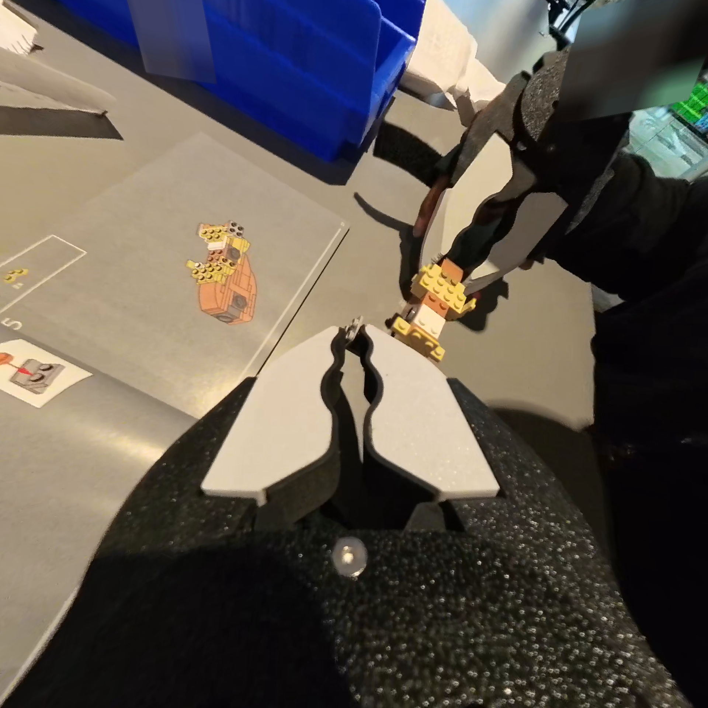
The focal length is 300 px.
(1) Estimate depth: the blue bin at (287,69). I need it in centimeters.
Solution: ~21.1cm
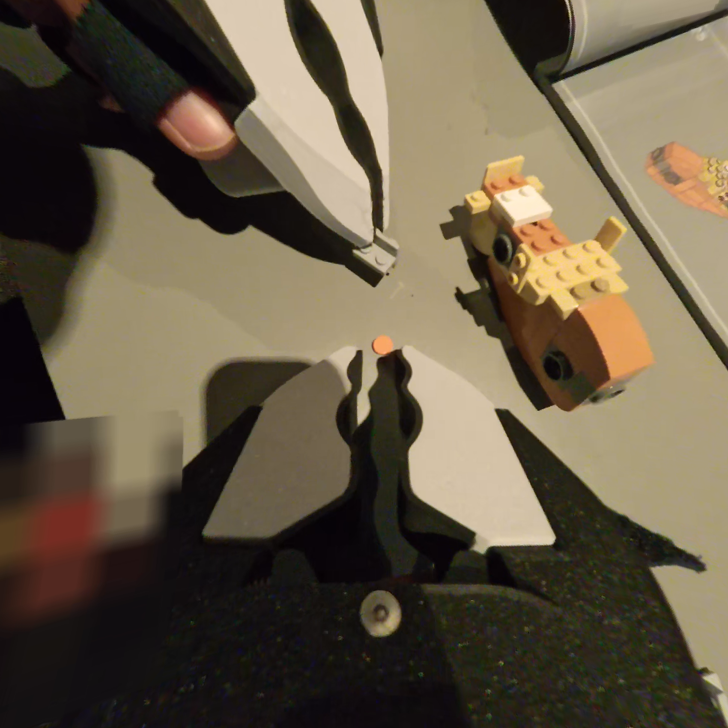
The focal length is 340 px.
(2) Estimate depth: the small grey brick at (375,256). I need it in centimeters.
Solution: ~14.0cm
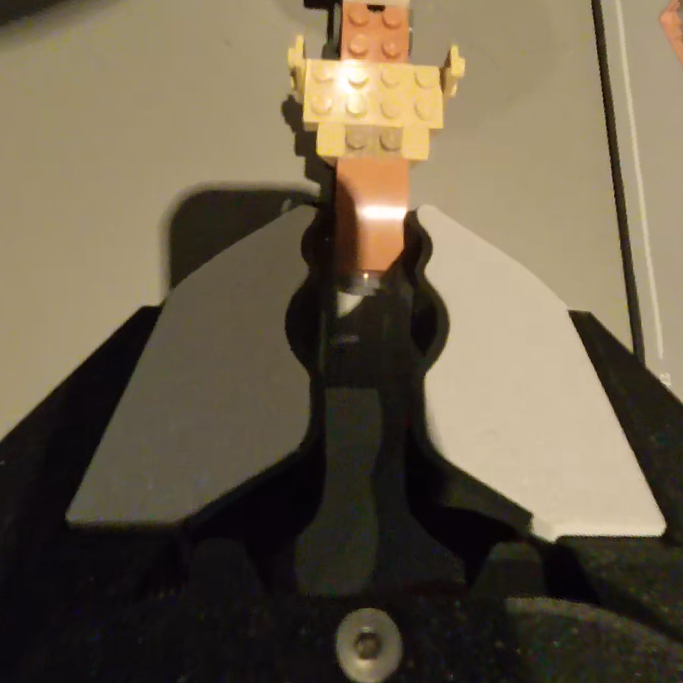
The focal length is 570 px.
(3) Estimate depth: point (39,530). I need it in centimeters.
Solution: ~6.8cm
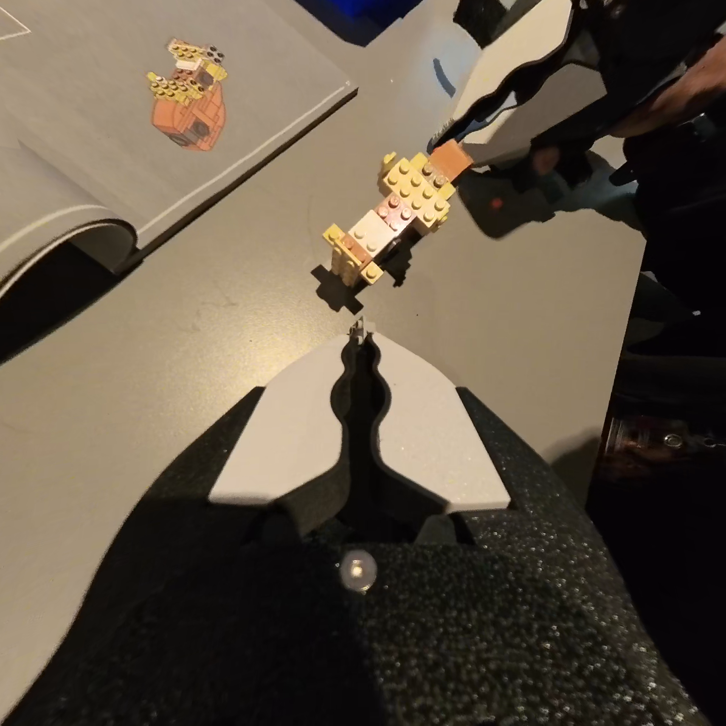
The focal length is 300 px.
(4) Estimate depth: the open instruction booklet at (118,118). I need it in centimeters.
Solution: ~14.2cm
